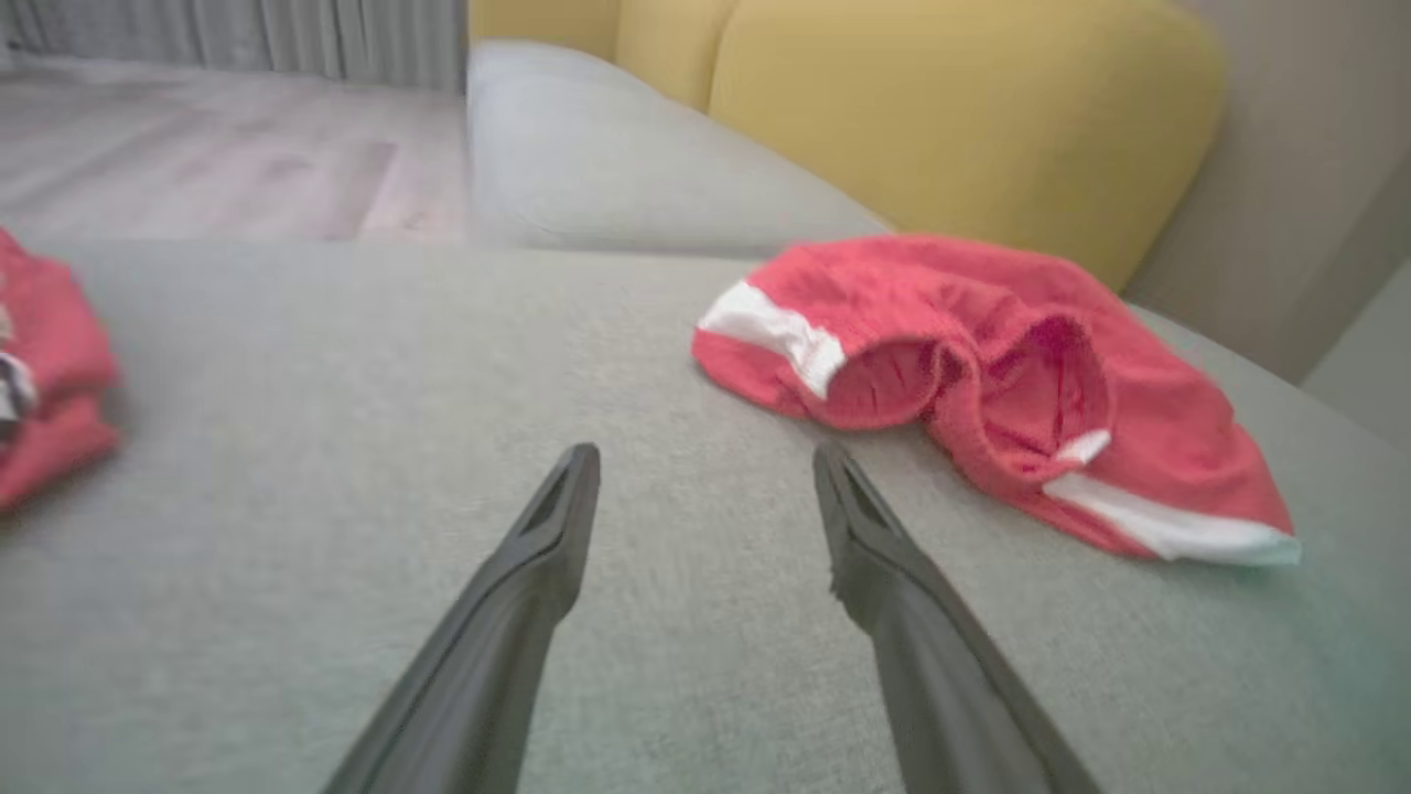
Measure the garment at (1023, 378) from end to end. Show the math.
True size ~ 24.4 cm
Edge pixels: (760, 268), (1274, 484)
Size in the image = sqrt((1274 - 760)**2 + (484 - 268)**2) = 558 px
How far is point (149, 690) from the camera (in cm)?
11.9
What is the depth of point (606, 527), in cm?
17.8
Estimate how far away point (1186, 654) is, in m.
0.190
